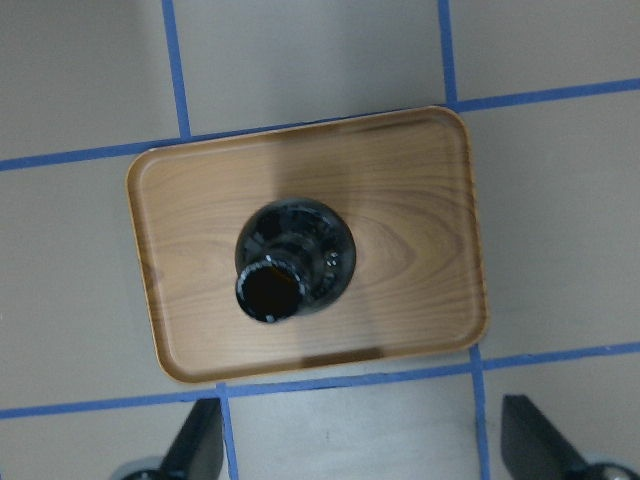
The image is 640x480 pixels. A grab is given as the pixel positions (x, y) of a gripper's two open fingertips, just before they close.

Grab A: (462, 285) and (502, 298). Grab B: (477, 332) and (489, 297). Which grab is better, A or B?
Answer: A

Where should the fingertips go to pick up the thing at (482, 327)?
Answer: [[466, 308], [500, 322]]

